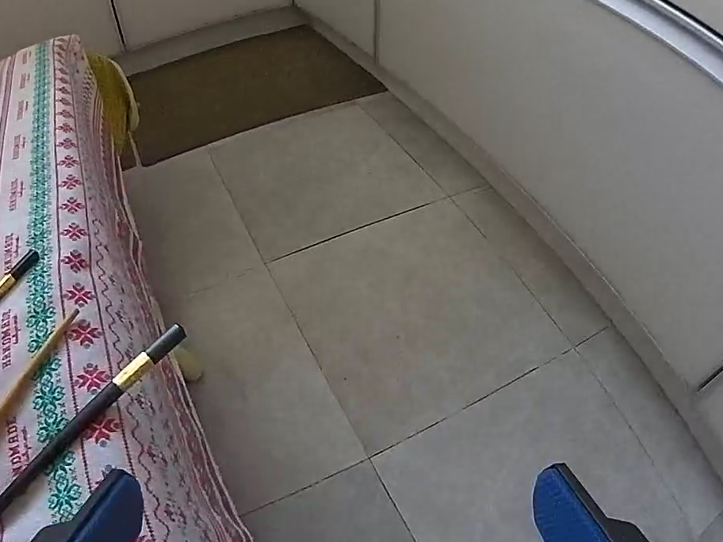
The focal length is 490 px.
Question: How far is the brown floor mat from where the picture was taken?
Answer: About 86.7 centimeters from the camera.

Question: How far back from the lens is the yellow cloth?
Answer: The camera is 57.8 centimeters from the yellow cloth.

